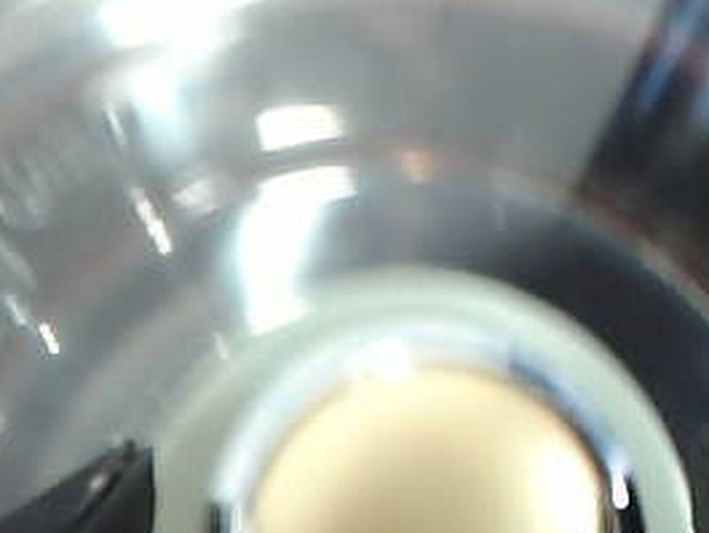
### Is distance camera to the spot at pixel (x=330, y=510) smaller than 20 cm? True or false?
True

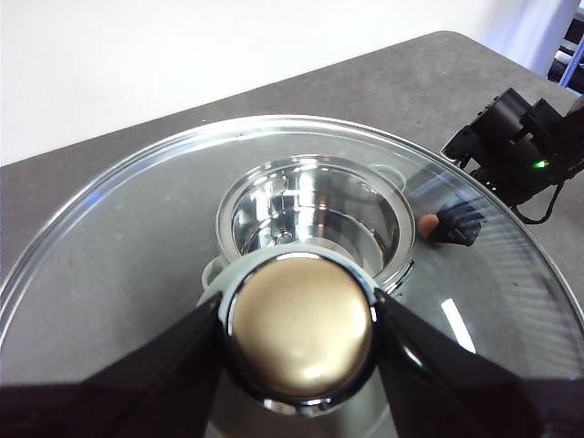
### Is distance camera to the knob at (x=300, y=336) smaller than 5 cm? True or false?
False

